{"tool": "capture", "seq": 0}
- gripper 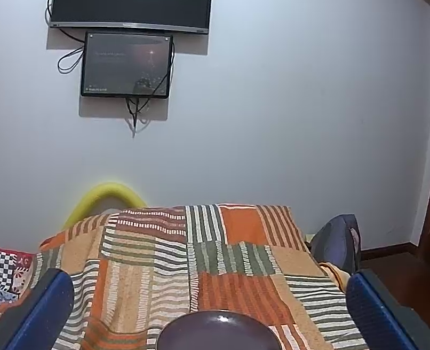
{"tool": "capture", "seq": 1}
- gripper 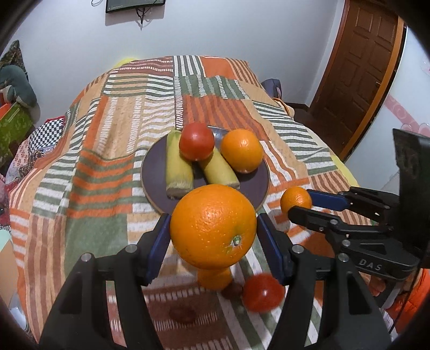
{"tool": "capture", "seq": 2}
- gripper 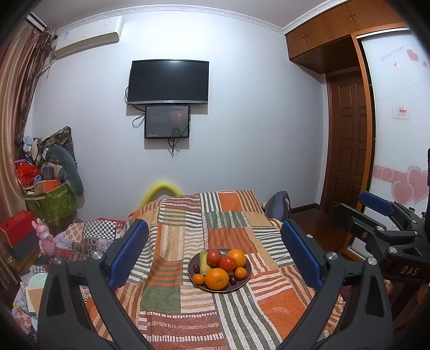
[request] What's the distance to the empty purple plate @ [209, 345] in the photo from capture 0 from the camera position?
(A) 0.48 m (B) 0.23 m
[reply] A
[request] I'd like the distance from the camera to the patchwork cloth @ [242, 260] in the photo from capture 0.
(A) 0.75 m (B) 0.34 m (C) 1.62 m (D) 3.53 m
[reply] A
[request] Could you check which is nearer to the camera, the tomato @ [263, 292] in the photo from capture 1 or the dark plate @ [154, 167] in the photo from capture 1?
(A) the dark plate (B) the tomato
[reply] B
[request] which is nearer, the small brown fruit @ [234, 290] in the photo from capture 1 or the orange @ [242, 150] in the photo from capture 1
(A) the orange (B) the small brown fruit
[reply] B
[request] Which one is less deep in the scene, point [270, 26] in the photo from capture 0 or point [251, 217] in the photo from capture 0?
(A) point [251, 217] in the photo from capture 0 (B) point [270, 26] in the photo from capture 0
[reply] A
